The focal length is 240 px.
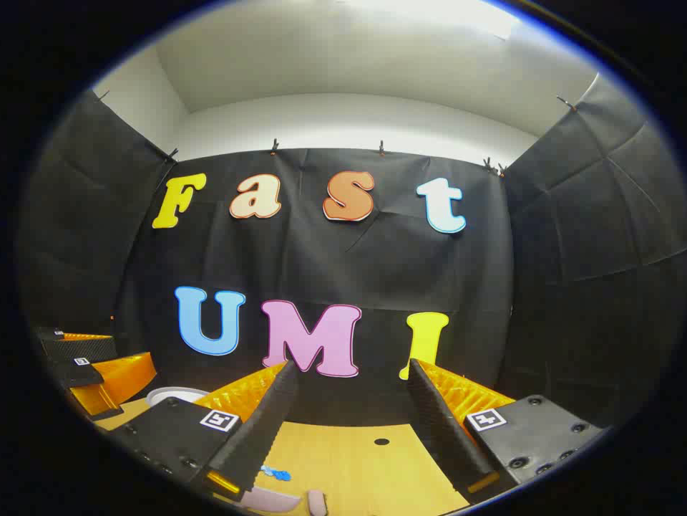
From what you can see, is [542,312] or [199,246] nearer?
[542,312]

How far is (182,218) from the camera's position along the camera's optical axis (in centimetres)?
86.3

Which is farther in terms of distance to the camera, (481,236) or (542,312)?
(481,236)

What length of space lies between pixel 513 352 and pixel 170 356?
147.3cm

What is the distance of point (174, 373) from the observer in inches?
26.74

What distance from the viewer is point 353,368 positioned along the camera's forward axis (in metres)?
0.758

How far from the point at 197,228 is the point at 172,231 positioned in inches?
5.42

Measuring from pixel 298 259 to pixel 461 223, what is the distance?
0.737 metres

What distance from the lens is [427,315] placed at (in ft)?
2.715

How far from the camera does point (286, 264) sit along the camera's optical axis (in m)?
0.879

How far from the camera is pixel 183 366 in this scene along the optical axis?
70.6 cm

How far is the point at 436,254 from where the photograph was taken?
89.9 centimetres

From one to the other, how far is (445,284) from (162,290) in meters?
1.213

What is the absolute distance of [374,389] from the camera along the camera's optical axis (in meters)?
0.746

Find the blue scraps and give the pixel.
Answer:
[275,474]

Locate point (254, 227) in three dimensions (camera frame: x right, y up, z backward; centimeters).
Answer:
(-37.5, 14.6, -90.7)

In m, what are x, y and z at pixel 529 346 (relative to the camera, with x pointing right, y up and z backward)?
(0.731, -0.391, -0.615)
